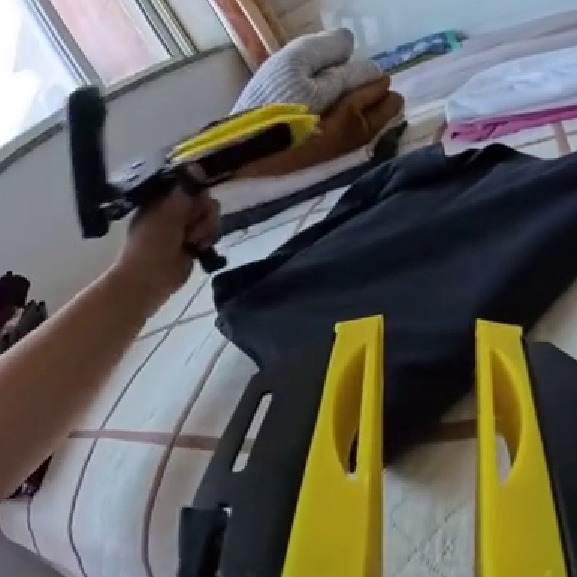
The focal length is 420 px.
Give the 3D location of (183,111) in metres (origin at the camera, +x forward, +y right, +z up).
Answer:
(1.638, -0.440, 0.689)

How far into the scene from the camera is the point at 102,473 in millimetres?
419

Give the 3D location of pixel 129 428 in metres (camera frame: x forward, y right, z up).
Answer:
(0.440, -0.180, -0.139)

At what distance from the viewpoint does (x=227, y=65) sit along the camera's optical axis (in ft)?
6.15

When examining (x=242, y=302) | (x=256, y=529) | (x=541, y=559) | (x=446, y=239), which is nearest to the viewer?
(x=541, y=559)

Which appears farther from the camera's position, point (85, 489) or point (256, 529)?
point (85, 489)

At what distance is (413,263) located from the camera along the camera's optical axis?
305 mm

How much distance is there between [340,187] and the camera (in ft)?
2.10

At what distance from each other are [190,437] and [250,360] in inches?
3.29

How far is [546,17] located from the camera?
4.562 feet

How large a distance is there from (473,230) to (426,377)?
5.05 inches

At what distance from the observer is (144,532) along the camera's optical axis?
1.026 feet

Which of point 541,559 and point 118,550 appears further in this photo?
point 118,550

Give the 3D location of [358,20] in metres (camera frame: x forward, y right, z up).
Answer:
(1.879, 0.234, 1.315)

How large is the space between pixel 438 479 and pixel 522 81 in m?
0.51

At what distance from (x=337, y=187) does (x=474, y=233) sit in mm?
384

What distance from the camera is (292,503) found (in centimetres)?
7.1

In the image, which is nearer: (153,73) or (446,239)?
(446,239)

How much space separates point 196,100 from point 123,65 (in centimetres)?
43.1

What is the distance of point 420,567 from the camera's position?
0.15m

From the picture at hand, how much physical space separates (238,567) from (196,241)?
32.8cm

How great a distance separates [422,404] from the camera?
20.3 cm

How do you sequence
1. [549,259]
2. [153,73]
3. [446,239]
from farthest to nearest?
[153,73] > [446,239] > [549,259]
